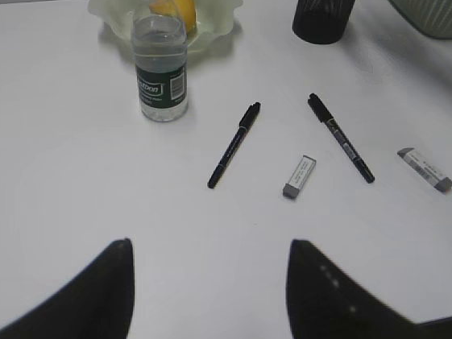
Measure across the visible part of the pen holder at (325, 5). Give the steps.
Actual size: about 7.5 cm
Opposite edges: (297, 4), (349, 16)
Size in the image = sqrt((349 - 297)^2 + (16 - 4)^2) = 53 px
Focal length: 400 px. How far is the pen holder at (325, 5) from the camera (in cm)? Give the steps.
Distance from the camera = focal length * actual size / size in the image = 400 * 7.5 / 53 = 56.6 cm
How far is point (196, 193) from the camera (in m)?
0.419
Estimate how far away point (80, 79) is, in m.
0.524
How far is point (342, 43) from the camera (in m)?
0.593
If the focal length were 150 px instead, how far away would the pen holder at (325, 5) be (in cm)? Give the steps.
Distance from the camera = focal length * actual size / size in the image = 150 * 7.5 / 53 = 21.2 cm
